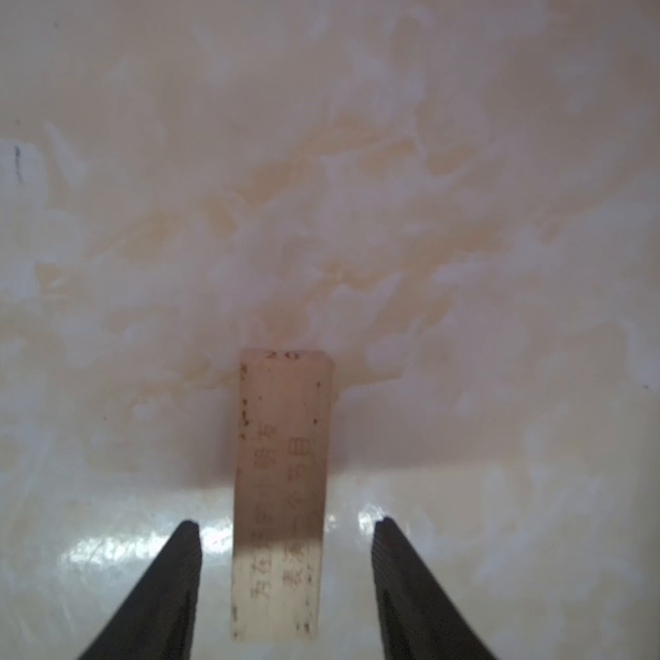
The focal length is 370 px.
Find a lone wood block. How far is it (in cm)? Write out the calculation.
Position in the image: (279, 434)
Opposite edges: (234, 493), (325, 497)
Size in pixels = sqrt((325 - 234)^2 + (497 - 493)^2) = 91 px
True size ≈ 2.4 cm
Distance = focal length * true size / size in pixels = 370 * 2.4 / 91 = 9.8 cm
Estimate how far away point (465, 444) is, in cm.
11.5
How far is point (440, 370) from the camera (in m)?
0.111
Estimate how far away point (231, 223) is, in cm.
10.0
